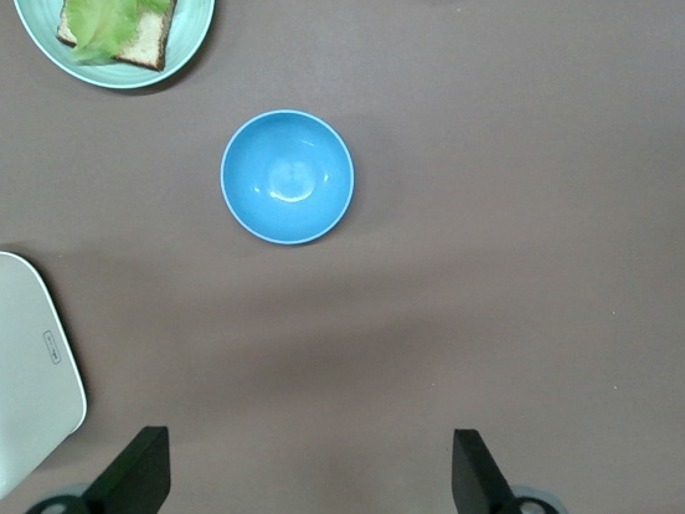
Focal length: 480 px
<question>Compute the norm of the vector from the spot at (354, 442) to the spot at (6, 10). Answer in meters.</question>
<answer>0.619 meters.</answer>
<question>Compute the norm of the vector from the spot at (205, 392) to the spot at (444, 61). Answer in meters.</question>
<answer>0.474 meters.</answer>
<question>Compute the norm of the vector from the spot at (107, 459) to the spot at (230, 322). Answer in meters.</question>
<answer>0.242 meters.</answer>
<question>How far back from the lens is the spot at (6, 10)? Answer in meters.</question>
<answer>0.498 meters.</answer>
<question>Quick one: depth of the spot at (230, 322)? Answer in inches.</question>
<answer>22.4 inches.</answer>
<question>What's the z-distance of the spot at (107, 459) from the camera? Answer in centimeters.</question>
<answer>59.8 centimeters.</answer>
